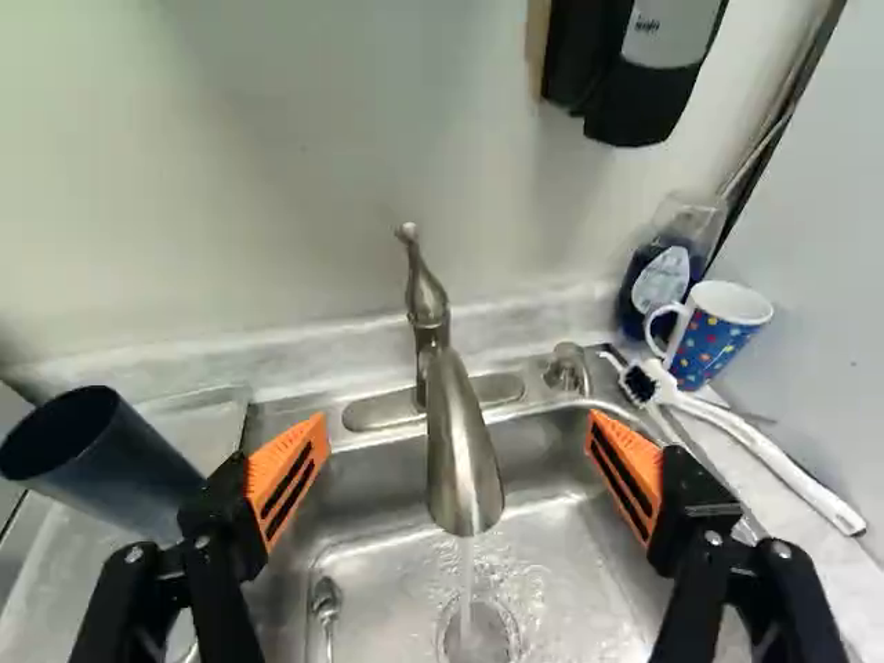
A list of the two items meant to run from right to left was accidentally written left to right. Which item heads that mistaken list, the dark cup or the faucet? the dark cup
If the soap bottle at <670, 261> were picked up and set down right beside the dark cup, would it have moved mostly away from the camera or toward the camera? toward the camera
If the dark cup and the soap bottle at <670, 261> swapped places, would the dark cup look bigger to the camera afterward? no
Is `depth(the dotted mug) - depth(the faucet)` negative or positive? positive
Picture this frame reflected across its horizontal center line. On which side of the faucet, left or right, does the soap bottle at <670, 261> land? right
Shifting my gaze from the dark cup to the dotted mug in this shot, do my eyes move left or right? right
